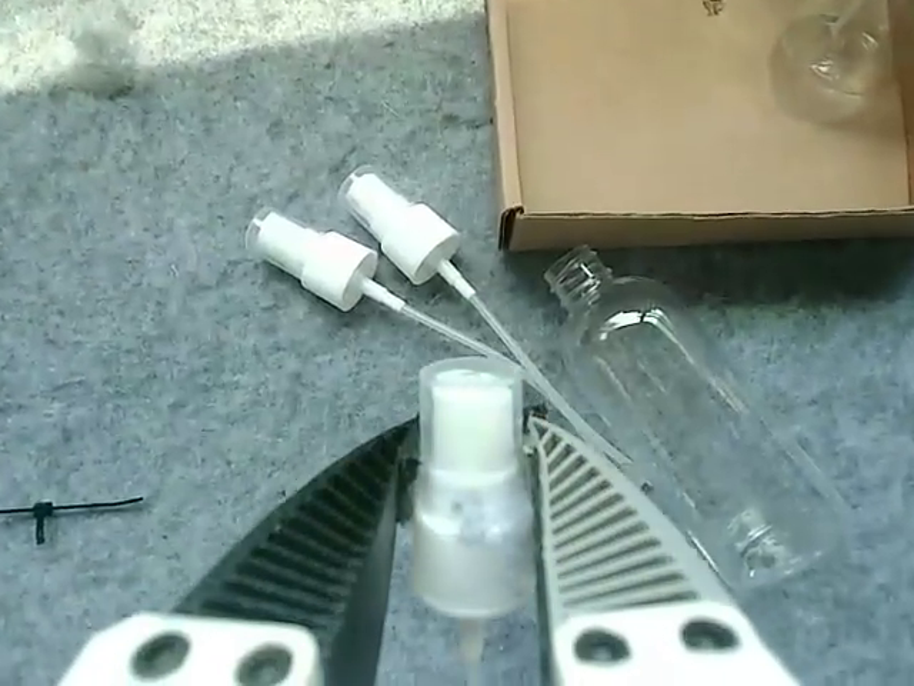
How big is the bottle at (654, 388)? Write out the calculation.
Physical size ≈ 12.8 cm
Opposite edges: (552, 265), (804, 566)
Size in the image = √((804 - 552)² + (566 - 265)²) = 393 px
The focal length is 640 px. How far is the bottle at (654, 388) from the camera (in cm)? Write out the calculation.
Depth = focal length · physical size / size in the image = 640 · 12.8 / 393 = 20.8 cm
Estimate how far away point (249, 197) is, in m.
0.237
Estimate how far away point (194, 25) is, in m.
0.247
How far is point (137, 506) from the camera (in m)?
0.224
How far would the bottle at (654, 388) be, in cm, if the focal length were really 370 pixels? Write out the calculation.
Depth = focal length · physical size / size in the image = 370 · 12.8 / 393 = 12.1 cm
